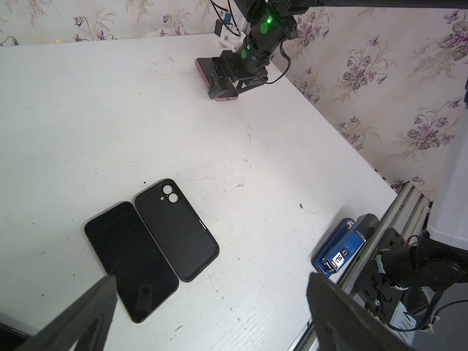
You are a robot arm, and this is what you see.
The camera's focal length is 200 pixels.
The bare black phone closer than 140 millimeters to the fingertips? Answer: no
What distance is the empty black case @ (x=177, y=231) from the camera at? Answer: 318 millimeters from the camera.
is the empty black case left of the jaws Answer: yes
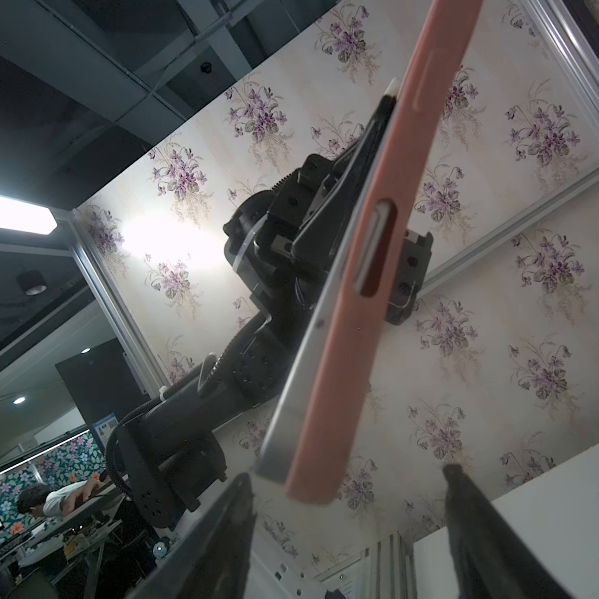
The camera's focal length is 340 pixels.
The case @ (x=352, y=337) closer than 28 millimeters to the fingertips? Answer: no
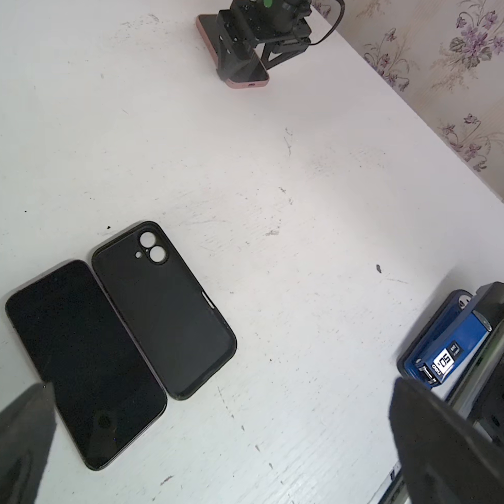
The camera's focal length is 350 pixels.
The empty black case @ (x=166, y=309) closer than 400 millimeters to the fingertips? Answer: yes
